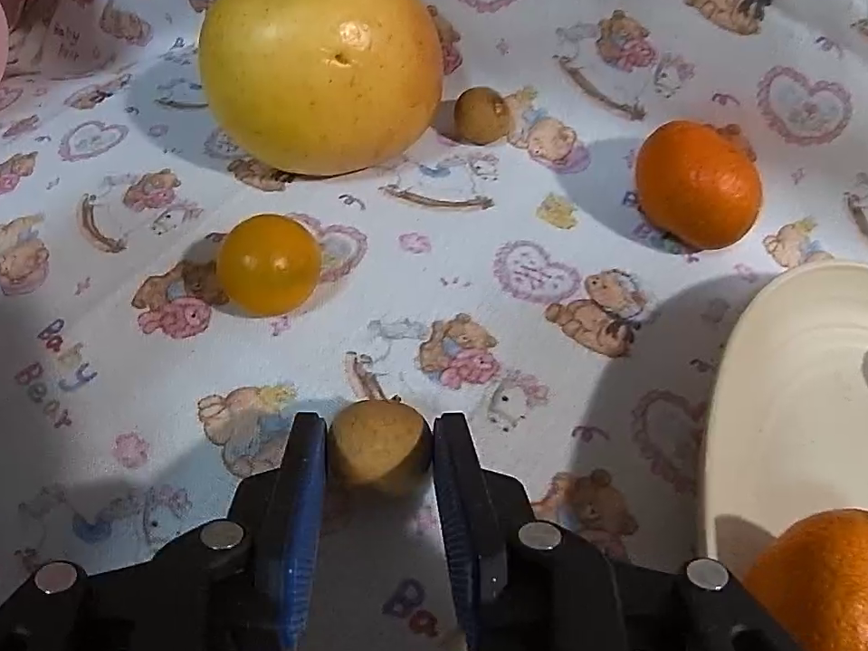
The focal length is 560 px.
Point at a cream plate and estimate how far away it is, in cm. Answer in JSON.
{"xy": [804, 428], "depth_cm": 12.8}
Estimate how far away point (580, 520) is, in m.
0.121
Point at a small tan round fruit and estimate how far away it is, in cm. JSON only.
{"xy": [376, 441], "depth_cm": 11.6}
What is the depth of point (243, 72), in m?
0.161
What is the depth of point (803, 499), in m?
0.114
